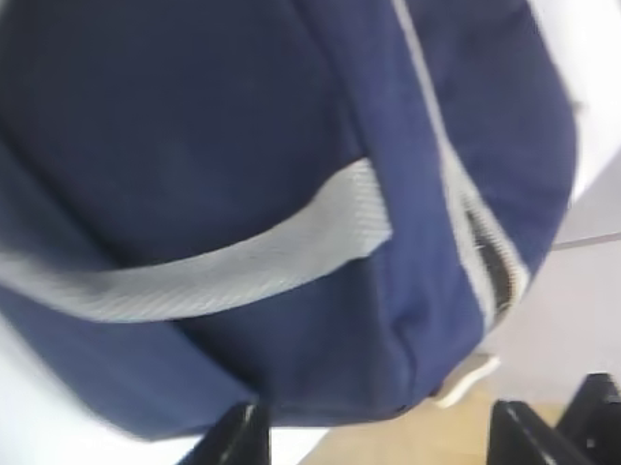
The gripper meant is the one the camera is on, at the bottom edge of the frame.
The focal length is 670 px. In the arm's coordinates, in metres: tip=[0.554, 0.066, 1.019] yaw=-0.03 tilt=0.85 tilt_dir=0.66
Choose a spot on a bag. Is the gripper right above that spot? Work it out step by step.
Bag: at (281, 186)
Going straight down, the gripper lands at: (25, 394)
Error right in the picture ≈ 0.010 m
Error up in the picture ≈ 0.060 m
Picture right, in the arm's axes = (cos(yaw), sin(yaw)) = (cos(-0.03), sin(-0.03)) = (1.000, -0.030)
Picture up, in the arm's axes = (-sin(yaw), cos(yaw)) = (0.030, 1.000)
Move = error right · picture right + error up · picture up = 0.010 · (1.000, -0.030) + 0.060 · (0.030, 1.000) = (0.012, 0.060) m
New position = tip + move = (0.554, 0.066) + (0.012, 0.060) = (0.566, 0.126) m
Length of the move = √(0.012² + 0.060²) = 0.061 m
Lined up (within 0.02 m)? 0.061 ≥ 0.02, so no
